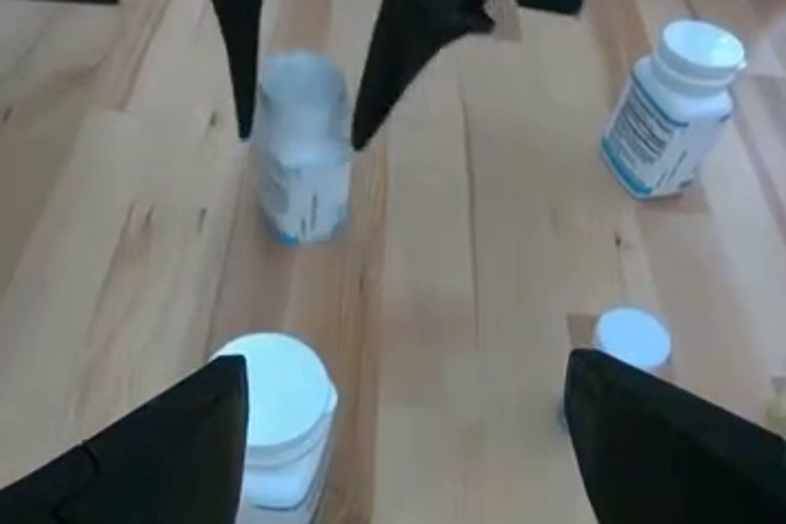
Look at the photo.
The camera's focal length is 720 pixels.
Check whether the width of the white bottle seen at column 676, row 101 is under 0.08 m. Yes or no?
Yes.
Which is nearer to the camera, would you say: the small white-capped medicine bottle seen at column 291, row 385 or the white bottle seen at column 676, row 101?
small white-capped medicine bottle
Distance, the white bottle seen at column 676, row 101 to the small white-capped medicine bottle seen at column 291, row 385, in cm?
25.7
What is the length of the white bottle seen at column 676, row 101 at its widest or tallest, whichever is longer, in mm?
93
